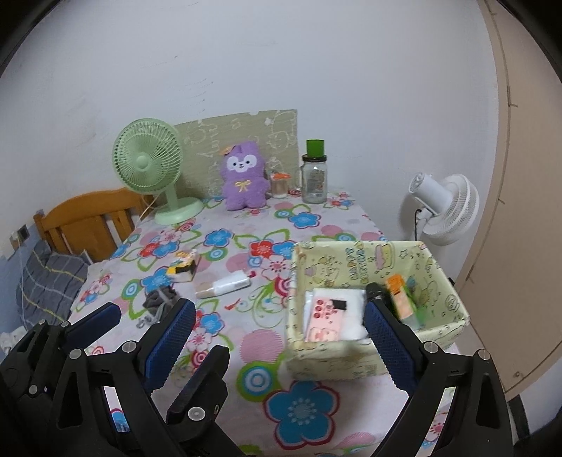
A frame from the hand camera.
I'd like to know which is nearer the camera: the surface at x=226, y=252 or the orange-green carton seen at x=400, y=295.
The orange-green carton seen at x=400, y=295
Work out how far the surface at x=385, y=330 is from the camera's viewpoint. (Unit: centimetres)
About 8.4 centimetres
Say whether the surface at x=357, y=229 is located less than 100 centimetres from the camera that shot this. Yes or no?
Yes
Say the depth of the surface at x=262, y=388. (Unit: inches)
About 8.3 inches
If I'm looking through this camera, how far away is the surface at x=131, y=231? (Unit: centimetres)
About 75.8 centimetres
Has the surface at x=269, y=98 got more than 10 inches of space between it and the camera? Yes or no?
Yes
